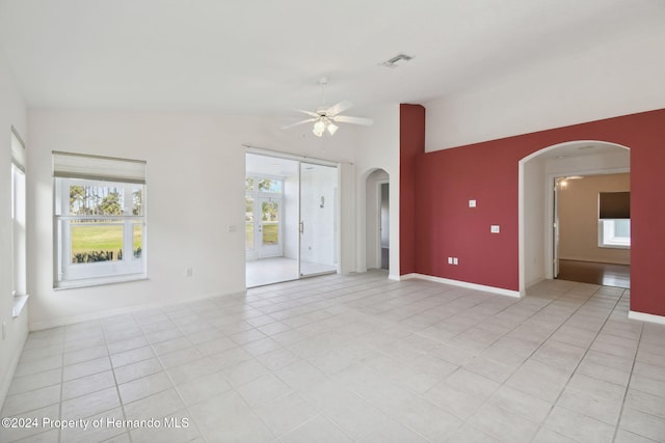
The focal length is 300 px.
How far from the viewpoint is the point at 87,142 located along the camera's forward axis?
12.2 ft

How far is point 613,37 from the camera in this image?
3770mm

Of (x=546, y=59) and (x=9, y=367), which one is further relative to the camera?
(x=546, y=59)

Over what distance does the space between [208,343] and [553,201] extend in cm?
679

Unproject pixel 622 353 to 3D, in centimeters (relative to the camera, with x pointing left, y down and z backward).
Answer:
(-275, 125, -282)

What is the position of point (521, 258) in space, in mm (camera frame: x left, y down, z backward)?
(-3037, 602, -4797)

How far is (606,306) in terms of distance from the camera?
424cm

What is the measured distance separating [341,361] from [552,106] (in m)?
4.91

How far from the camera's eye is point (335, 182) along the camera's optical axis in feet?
25.3

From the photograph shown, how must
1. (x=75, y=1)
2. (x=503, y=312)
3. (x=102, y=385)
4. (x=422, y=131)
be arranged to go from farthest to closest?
1. (x=422, y=131)
2. (x=503, y=312)
3. (x=102, y=385)
4. (x=75, y=1)

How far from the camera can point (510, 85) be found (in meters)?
5.03

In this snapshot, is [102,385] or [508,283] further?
[508,283]

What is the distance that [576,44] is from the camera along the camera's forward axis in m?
3.79

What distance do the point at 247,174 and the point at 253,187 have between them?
40 cm

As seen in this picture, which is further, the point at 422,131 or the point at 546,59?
the point at 422,131

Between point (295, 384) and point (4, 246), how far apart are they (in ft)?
8.27

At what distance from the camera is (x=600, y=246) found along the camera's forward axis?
26.7 ft

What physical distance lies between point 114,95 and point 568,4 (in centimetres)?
482

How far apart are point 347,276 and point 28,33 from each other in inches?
220

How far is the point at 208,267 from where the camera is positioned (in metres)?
4.74

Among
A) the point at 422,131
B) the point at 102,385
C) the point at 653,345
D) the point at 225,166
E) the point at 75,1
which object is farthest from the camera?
the point at 422,131

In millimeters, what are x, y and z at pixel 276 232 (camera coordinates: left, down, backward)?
(1779, 366, -9531)

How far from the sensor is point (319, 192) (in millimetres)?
8141
